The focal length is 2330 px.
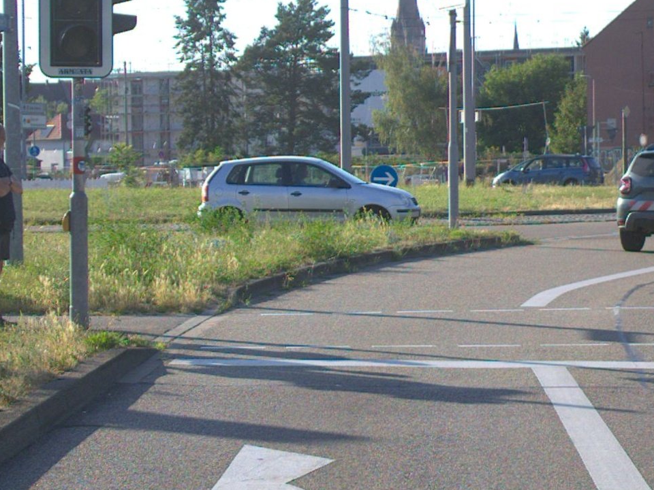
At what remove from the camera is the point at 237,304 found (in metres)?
23.2

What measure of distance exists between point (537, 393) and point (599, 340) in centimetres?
438

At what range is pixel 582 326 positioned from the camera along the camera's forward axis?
816 inches

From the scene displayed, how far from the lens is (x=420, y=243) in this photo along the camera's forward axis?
3312 cm

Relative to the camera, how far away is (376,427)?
13.2m

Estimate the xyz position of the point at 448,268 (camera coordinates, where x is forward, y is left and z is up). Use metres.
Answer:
(30.13, -1.57, -0.30)

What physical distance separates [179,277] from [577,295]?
426 centimetres

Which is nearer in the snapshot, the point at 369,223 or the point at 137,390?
the point at 137,390

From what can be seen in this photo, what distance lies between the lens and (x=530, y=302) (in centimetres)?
2381

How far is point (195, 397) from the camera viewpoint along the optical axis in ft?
48.5

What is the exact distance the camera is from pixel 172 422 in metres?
13.5

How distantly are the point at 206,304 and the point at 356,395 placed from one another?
27.0 ft

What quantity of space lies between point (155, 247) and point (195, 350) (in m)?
9.66

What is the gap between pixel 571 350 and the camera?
18.3m

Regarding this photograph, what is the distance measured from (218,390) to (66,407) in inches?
90.8

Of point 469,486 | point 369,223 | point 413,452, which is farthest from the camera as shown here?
point 369,223

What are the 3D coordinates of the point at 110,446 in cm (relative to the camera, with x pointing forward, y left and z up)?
(1221, 112, -104)

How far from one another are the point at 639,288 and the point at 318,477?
50.9 ft

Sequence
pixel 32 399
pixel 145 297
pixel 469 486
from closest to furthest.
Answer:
pixel 469 486, pixel 32 399, pixel 145 297

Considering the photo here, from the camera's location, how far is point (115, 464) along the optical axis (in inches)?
453

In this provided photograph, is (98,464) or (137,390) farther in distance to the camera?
(137,390)

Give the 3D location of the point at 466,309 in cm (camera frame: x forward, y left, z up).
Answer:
(2292, -137, -63)

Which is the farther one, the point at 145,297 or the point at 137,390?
the point at 145,297
